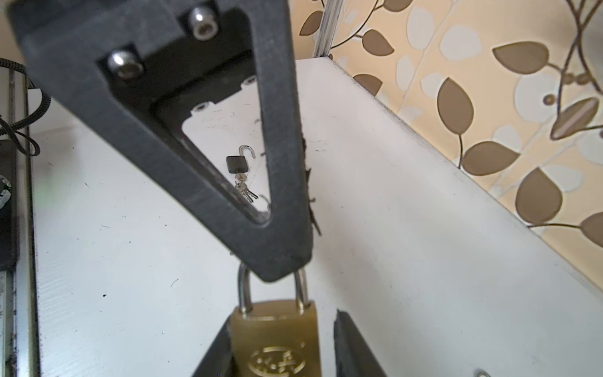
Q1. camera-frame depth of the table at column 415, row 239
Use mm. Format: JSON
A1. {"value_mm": 447}

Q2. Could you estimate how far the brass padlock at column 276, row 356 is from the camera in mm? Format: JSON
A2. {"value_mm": 75}

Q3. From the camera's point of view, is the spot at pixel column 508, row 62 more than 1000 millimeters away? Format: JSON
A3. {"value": false}

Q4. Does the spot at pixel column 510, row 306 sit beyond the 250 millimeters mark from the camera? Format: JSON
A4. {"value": true}

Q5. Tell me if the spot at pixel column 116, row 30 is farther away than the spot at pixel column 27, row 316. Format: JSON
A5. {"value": false}

